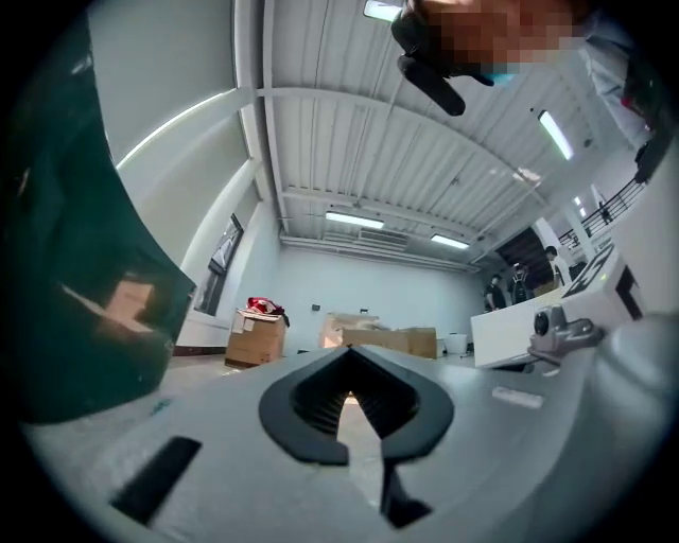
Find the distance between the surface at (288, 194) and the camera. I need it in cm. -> Roughly 267.2 cm from the viewpoint.
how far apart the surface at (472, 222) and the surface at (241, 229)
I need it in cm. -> It's about 480.8 cm.
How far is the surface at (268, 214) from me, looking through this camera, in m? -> Somewhere near 2.688 m.
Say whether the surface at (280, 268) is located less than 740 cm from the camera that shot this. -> yes
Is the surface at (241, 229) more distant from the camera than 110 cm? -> yes
